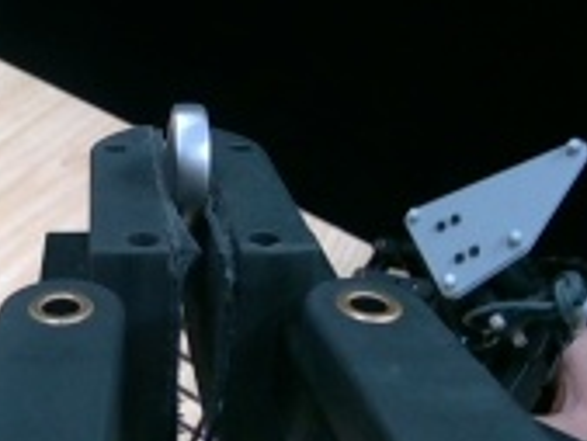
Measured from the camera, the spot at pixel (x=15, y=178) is 48.4 centimeters away.
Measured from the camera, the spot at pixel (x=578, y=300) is 36.0 centimeters away.
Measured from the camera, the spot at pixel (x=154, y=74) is 122.6 centimeters away.
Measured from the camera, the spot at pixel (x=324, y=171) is 114.0 centimeters away.
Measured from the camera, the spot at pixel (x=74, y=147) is 53.1 centimeters away.
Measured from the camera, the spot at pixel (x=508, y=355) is 37.9 centimeters away.
